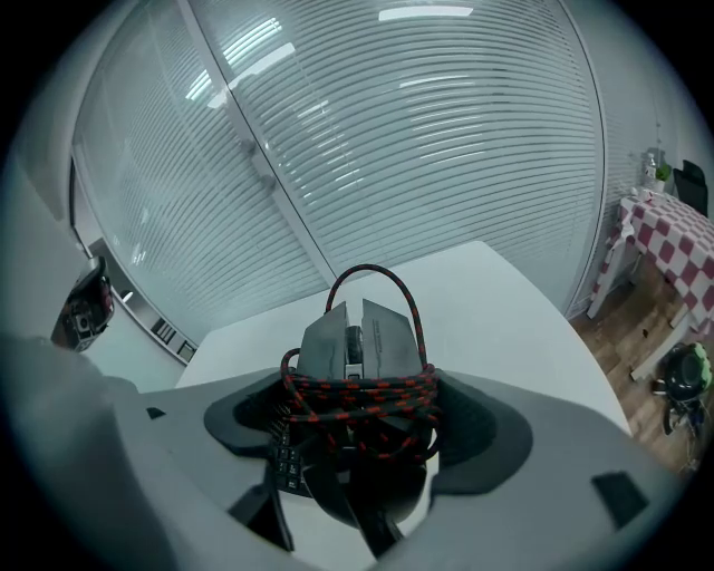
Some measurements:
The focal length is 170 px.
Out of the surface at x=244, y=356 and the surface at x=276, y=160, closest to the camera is the surface at x=276, y=160.
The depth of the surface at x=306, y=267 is 19.2 inches.
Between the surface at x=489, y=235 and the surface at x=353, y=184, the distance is 16.7 inches.
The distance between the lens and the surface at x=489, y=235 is 16.7 inches.
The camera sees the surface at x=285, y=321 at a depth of 17.9 inches.
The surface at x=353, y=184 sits 14.5 inches from the camera.
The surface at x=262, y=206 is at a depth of 15.2 inches.
